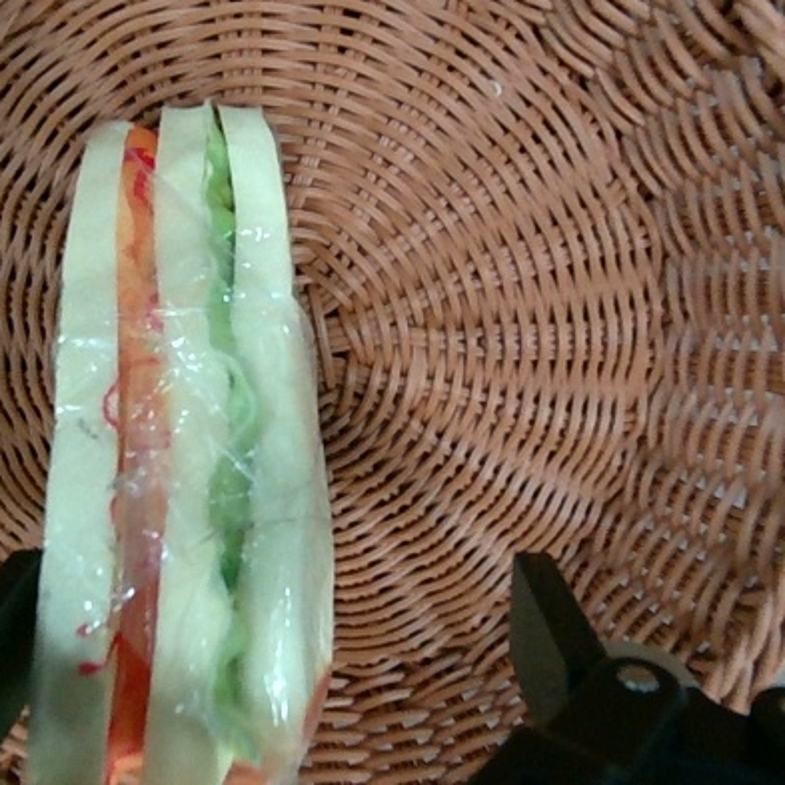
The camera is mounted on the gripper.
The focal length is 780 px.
What is the current distance between the fingertips and the basket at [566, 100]?
a) 13.8 cm b) 29.4 cm c) 6.5 cm
-> a
